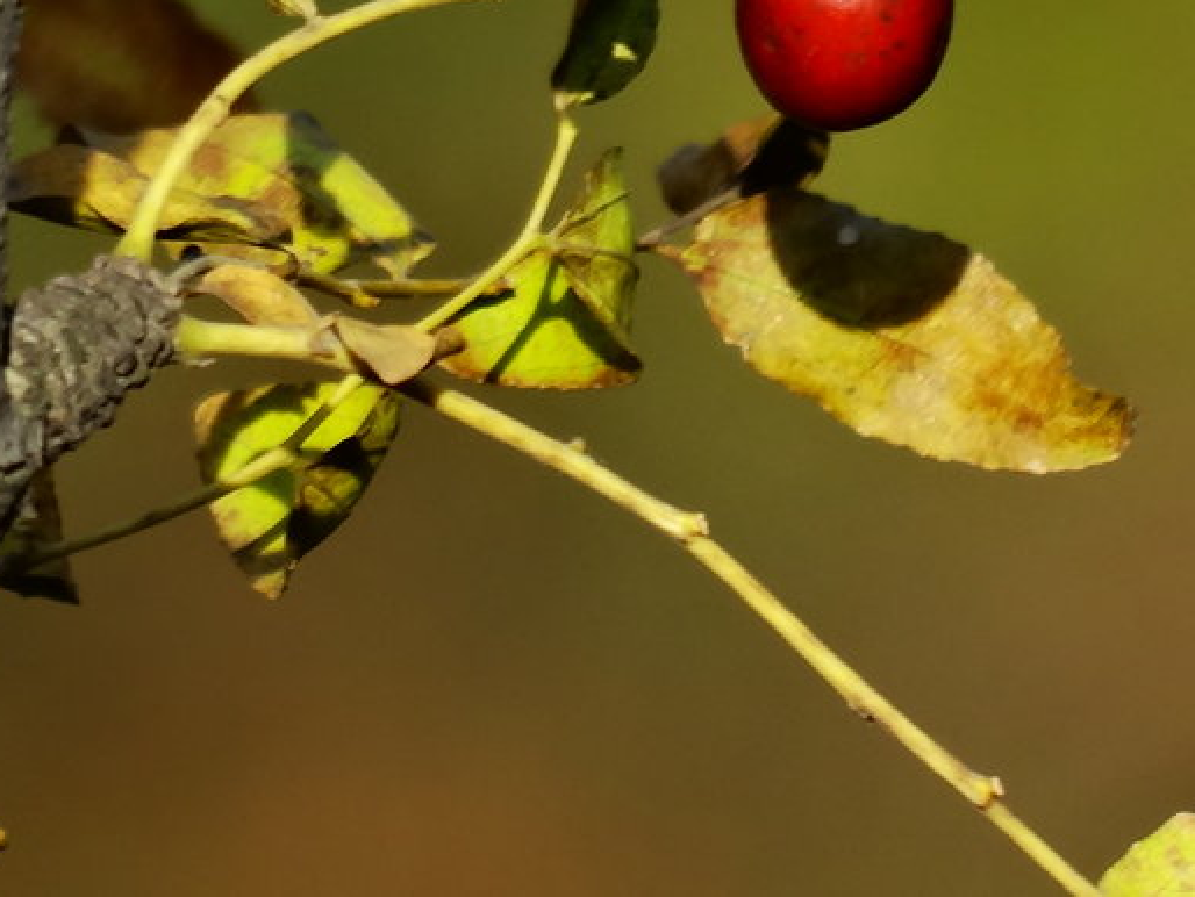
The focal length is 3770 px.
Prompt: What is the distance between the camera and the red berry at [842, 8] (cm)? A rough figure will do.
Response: 22 cm

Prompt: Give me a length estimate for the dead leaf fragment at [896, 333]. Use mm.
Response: 27 mm

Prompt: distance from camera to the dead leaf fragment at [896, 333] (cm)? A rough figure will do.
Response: 22 cm

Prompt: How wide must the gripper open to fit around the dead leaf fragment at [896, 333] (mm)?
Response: 12 mm

